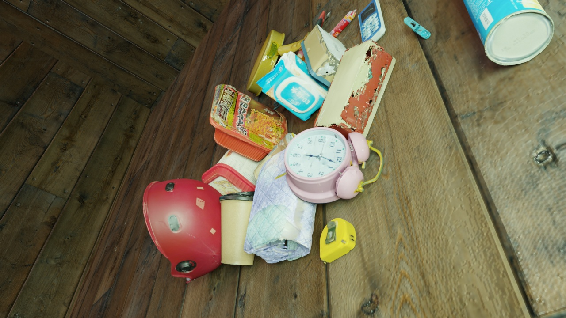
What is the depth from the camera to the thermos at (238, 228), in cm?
78.1
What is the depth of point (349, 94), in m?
0.660
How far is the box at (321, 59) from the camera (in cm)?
83.3
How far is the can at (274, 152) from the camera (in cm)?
81.7
